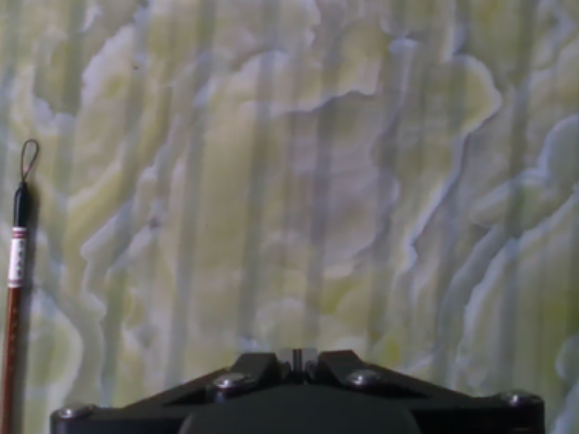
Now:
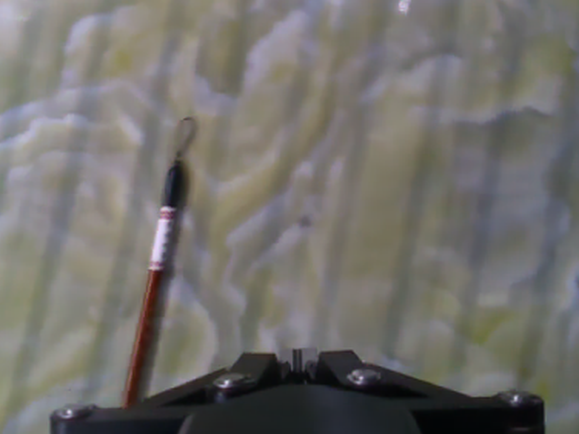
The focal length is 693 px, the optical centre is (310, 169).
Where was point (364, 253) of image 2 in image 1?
[213, 245]
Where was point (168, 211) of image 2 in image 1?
[19, 231]
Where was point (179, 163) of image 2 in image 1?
[26, 184]
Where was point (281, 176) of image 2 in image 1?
[127, 183]
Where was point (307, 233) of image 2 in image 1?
[157, 233]
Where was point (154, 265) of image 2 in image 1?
[12, 283]
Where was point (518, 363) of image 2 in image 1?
[367, 327]
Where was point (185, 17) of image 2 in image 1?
[20, 45]
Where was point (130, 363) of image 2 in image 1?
[2, 377]
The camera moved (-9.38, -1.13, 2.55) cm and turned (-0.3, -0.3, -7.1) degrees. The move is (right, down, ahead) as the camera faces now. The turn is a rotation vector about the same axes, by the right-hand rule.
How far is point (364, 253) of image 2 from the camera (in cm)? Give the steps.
Same point in image 1: (213, 245)
Lens distortion: small
Without the rotation = (213, 245) rotated by (0.3, 0.3, 7.1) degrees = (208, 229)
Shift in x = 208 - 364 = -156 px
Pixels from centre = 208 - 310 = -102 px
Depth = (focal length · move right - pixels from centre · move ahead) / shift = (693 · (-9.38) - (-102) · 2.55) / (-156) = (-6500.34 - (-260.1)) / (-156) = -6240.24 / (-156) = 40.0 cm
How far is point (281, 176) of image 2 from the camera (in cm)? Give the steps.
Same point in image 1: (127, 183)
Lens distortion: small
Without the rotation = (127, 183) rotated by (0.3, 0.3, 7.1) degrees = (131, 157)
Shift in x = 131 - 281 = -150 px
Pixels from centre = 131 - 310 = -179 px
Depth = (focal length · move right - pixels from centre · move ahead) / shift = (693 · (-9.38) - (-179) · 2.55) / (-150) = (-6500.34 - (-456.45)) / (-150) = -6043.89 / (-150) = 40.3 cm
